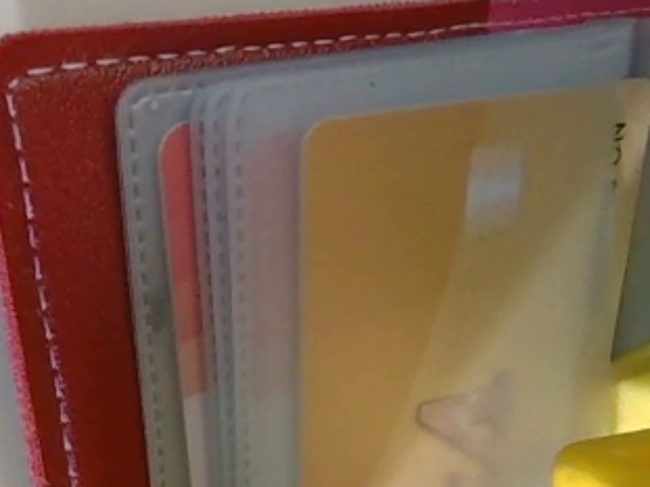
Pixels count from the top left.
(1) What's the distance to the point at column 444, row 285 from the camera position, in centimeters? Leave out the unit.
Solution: 9.6
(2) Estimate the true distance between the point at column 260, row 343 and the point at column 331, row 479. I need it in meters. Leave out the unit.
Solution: 0.021
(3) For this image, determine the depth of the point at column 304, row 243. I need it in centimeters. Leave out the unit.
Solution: 8.4
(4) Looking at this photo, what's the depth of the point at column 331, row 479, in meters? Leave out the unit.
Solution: 0.094
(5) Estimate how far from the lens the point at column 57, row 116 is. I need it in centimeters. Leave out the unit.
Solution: 7.0
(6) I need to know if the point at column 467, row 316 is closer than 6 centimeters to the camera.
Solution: no
